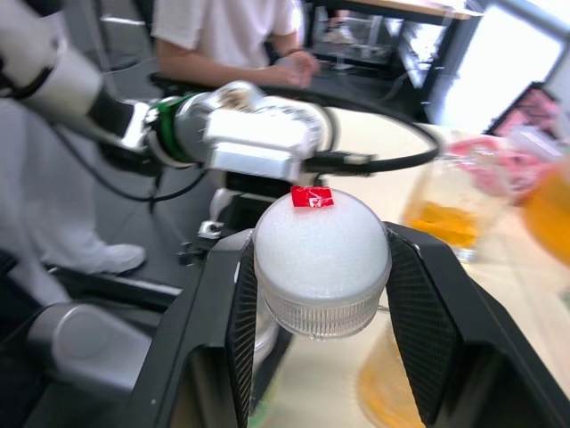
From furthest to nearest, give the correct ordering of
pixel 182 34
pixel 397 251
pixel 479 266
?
pixel 182 34 → pixel 479 266 → pixel 397 251

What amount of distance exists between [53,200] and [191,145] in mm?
709

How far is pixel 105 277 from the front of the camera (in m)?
1.012

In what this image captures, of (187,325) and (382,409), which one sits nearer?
(187,325)

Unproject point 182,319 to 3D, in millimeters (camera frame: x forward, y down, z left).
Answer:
(62, 19, 18)

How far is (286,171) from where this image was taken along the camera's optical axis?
0.165 m

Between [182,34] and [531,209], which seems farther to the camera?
[182,34]

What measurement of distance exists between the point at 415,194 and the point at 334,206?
0.366 metres

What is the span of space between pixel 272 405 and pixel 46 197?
31.30 inches

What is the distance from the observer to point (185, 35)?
0.918m

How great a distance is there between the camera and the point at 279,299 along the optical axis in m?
0.086

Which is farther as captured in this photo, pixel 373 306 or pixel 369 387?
pixel 369 387

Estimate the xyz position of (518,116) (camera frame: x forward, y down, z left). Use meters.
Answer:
(1.023, -0.284, -0.694)

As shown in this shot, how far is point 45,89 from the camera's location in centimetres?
27.8

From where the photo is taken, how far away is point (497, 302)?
0.063m

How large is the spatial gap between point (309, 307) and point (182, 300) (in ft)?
0.102

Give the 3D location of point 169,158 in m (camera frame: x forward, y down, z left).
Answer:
(0.350, -0.054, 0.114)

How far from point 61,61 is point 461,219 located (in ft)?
1.413

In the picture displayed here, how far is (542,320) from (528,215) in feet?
0.566

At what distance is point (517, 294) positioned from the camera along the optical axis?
41.6 centimetres

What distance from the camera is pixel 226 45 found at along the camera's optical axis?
1.041 metres

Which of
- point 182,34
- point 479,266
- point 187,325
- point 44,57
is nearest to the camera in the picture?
point 187,325

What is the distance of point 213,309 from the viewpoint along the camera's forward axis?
2.48 inches
